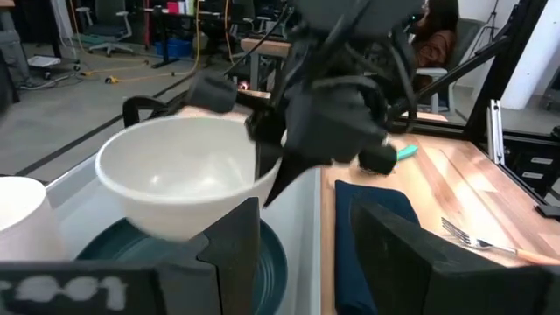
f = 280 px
shift to point the jaws at the white cup near (30, 231) (cm; use signs: + is right and down):
[-21, 8]
delta to the cream handle near (534, 257) (gripper frame) (cm; positive means right and down and forward):
[31, 18, 20]
forward distance from the gripper tips along the tool axis to the white cup near (30, 231) (cm):
10
